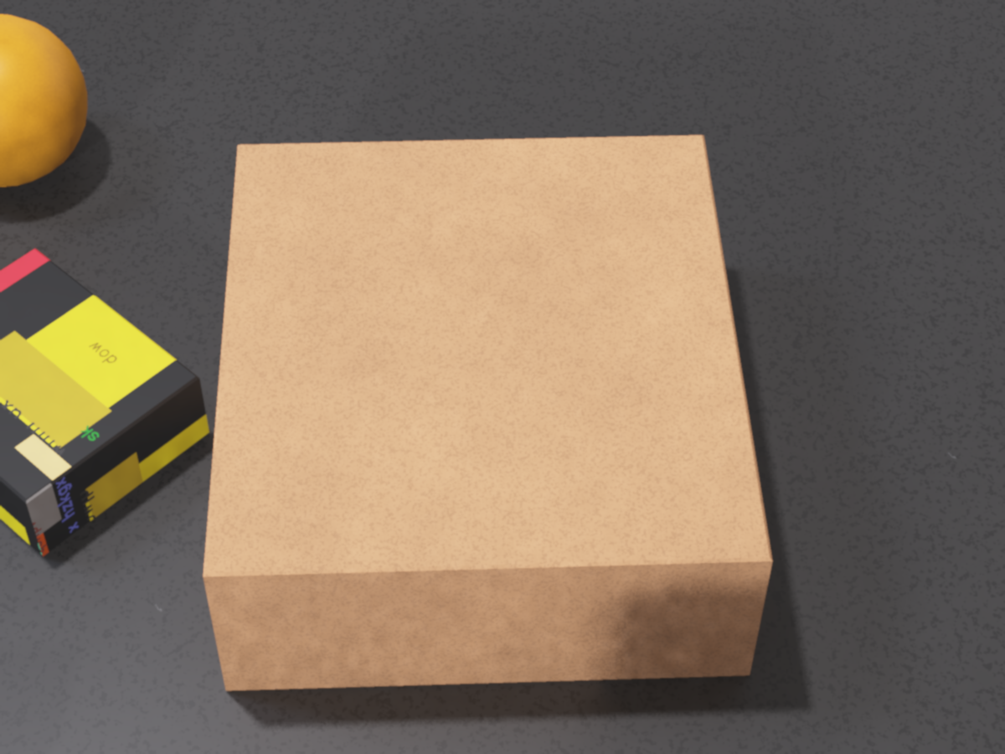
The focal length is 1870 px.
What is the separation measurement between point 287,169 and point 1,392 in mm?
115

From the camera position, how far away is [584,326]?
56.1 cm

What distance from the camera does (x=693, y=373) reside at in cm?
54.9

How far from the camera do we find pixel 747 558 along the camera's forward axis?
0.51m

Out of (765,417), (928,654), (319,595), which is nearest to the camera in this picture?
(319,595)

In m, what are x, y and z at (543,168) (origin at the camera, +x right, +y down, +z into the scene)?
(0.013, -0.068, 0.606)

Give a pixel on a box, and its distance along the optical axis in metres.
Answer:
(80, 404), 0.581 metres

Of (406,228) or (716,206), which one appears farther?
(716,206)

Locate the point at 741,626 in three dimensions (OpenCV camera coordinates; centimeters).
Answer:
(6.8, 7.1, 53.0)

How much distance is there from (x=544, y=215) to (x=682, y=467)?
0.11 meters

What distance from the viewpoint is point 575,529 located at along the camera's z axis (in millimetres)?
512

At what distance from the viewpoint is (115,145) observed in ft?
2.30

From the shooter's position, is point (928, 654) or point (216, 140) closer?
point (928, 654)

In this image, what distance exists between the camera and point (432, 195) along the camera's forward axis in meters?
0.60

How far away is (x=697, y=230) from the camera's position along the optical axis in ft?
1.93

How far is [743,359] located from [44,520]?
0.24 m

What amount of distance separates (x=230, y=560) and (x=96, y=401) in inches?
4.03

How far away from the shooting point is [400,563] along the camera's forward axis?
504mm
